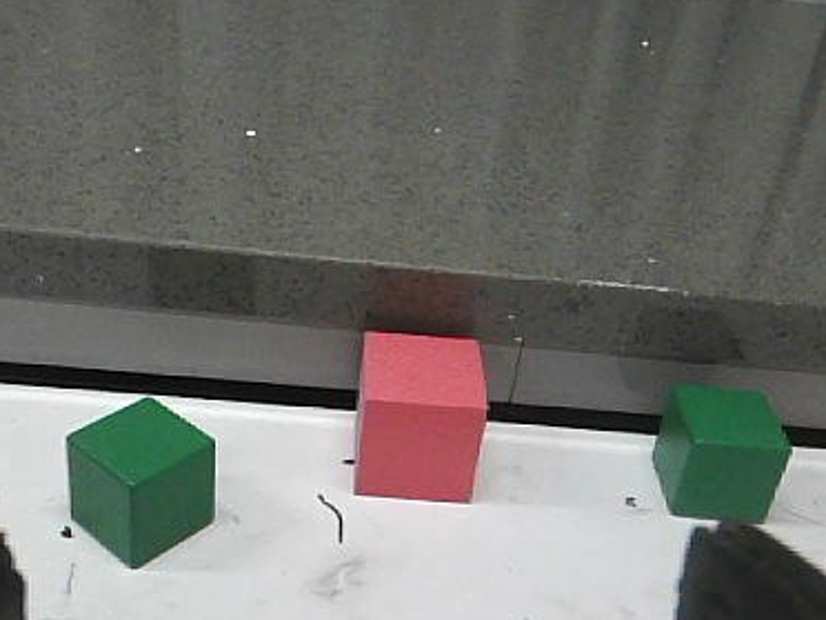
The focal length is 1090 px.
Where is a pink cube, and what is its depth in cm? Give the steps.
Pixel: (422, 403)
Edges: (416, 499), (427, 337)
Apparent span = √((427 - 416)² + (499 - 337)²) = 162 px
Physical span ≈ 8.1 cm
Distance = focal length · physical span / apparent span = 1090 · 8.1 / 162 = 54.5 cm
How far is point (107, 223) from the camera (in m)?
0.56
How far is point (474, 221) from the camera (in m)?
0.60
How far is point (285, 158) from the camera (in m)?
0.65
